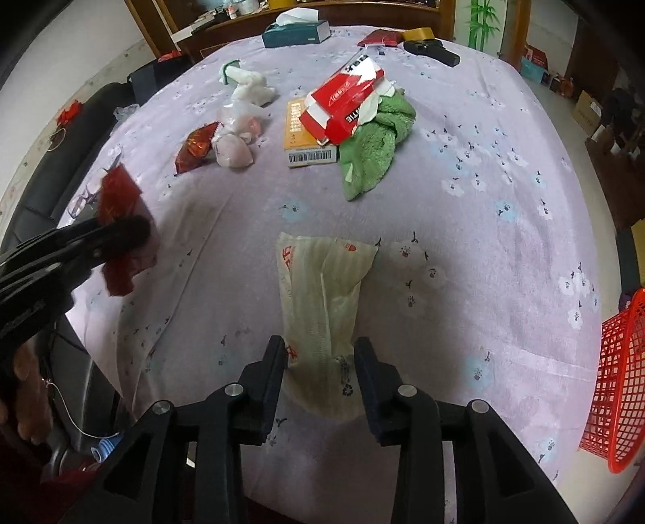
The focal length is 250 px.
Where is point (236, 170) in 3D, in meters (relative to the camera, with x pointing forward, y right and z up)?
(0.228, -0.084, 0.111)

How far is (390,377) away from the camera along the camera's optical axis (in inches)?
3.31

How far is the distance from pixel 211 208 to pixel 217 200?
10mm

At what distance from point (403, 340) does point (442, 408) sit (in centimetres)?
8.0

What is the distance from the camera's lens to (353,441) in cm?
12.4

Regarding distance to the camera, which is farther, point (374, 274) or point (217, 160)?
point (217, 160)

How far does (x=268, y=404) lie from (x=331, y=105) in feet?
0.65

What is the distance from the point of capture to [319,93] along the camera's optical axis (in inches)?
6.44

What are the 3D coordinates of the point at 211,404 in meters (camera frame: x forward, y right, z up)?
(0.067, -0.034, -0.040)

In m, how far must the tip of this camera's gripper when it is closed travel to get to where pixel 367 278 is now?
0.06

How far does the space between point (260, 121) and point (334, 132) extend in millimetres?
143

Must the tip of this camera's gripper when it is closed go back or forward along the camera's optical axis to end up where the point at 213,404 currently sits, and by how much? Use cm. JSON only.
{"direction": "back", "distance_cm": 6.2}

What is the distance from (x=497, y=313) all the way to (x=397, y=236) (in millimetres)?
93

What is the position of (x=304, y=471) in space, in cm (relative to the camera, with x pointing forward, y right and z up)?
(11.9, -0.9, -12.0)

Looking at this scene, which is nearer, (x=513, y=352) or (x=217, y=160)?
(x=513, y=352)

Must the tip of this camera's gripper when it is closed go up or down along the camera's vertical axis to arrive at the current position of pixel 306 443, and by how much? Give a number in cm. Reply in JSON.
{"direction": "down", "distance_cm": 6.4}

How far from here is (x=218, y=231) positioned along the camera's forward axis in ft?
0.66

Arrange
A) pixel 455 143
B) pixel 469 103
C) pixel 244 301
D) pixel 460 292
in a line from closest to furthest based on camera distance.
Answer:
1. pixel 460 292
2. pixel 244 301
3. pixel 455 143
4. pixel 469 103

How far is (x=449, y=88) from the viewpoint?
244 mm

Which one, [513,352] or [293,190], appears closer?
[513,352]

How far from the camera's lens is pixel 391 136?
6.74 inches

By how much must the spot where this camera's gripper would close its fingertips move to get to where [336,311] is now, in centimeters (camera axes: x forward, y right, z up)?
(0.1, 0.9, 1.9)

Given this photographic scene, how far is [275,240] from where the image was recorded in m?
0.19

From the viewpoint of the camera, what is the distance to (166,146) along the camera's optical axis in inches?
11.19

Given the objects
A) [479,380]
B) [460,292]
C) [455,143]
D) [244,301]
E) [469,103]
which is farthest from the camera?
[469,103]

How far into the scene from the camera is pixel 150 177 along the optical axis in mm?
262

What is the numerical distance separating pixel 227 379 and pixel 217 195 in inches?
6.64
